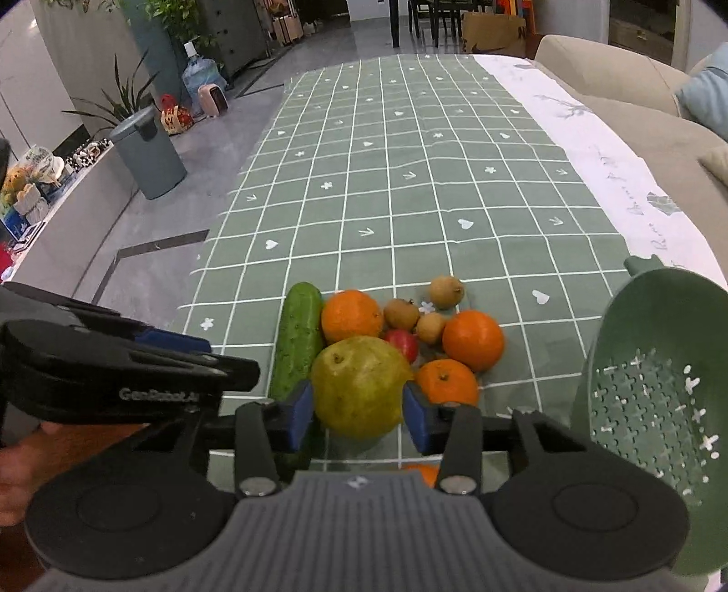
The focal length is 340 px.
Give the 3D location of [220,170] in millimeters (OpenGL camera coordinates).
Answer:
(-619, 605, -1342)

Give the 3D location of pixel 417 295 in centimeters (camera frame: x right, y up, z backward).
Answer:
(4.7, 0.9, -27.7)

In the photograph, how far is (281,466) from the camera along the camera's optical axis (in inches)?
6.63

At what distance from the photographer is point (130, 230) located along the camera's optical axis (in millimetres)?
1231

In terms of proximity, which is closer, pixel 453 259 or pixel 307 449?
pixel 307 449

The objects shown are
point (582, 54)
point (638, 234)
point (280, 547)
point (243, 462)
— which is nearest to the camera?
point (280, 547)

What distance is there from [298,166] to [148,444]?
0.423 metres

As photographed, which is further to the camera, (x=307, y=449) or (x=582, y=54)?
(x=582, y=54)

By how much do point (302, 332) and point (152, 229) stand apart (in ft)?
4.221

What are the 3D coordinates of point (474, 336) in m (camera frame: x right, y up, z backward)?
(0.073, -0.019, -0.208)

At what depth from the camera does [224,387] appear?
4.85 inches

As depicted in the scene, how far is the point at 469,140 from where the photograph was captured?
408mm

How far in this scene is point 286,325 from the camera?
0.243 meters

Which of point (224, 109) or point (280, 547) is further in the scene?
point (224, 109)

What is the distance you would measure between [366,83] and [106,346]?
713mm

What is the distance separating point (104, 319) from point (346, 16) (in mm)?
5691

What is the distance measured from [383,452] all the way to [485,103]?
55.8 cm

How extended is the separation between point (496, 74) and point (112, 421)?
32.94 inches

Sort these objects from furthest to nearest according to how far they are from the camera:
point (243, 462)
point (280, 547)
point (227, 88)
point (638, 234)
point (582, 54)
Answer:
point (227, 88) → point (582, 54) → point (638, 234) → point (243, 462) → point (280, 547)

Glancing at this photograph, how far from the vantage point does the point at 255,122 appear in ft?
5.291

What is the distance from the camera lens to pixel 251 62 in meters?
2.748

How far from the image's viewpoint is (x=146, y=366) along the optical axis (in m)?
0.089

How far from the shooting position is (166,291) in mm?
943
